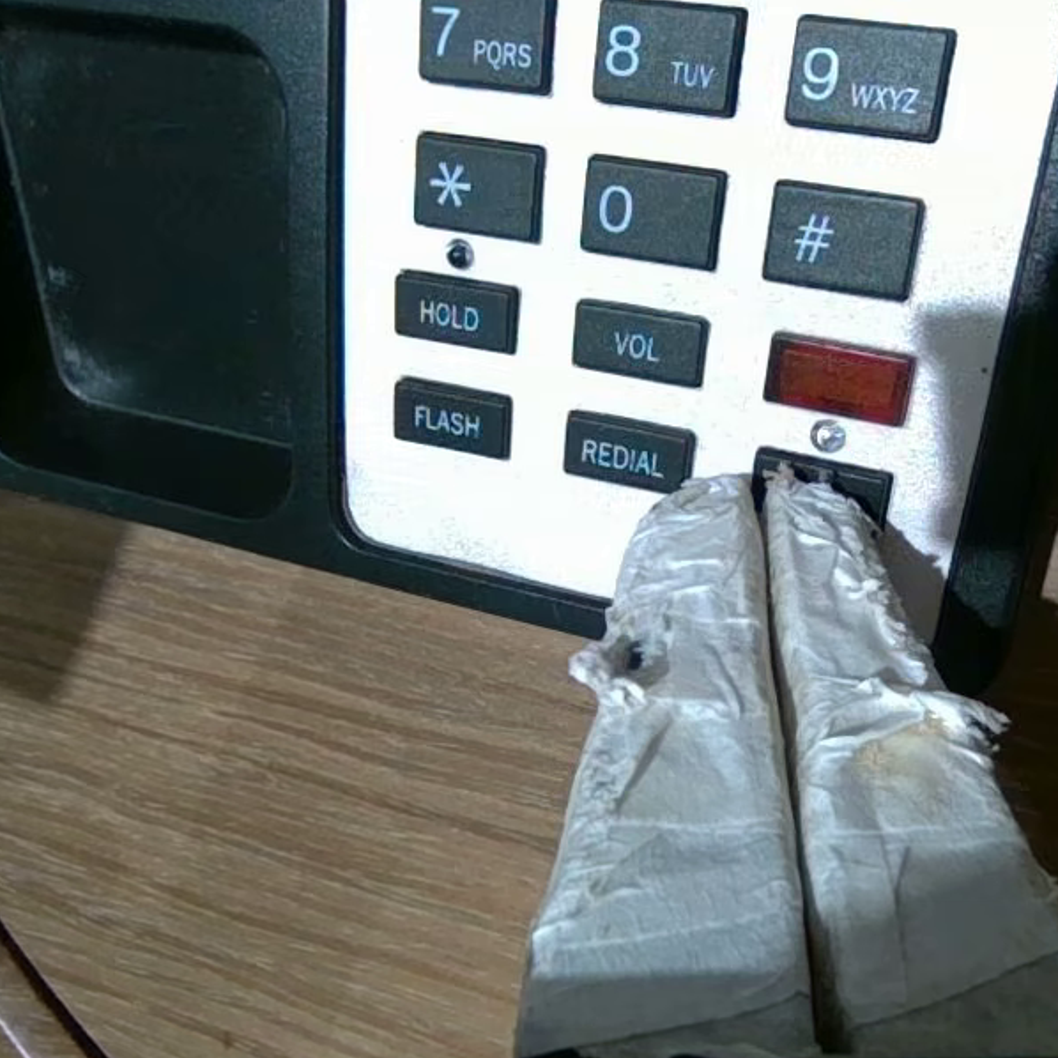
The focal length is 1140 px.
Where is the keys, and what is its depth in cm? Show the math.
Pixel: (655, 216)
Edges: (586, 203), (721, 222)
Size in the image = sqrt((721 - 586)^2 + (222 - 203)^2) = 136 px
Actual size ≈ 1.4 cm
Depth = focal length * actual size / size in the image = 1140 * 1.4 / 136 = 11.7 cm
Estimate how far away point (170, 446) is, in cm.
15.5
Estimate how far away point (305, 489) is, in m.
0.142
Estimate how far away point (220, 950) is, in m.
0.205
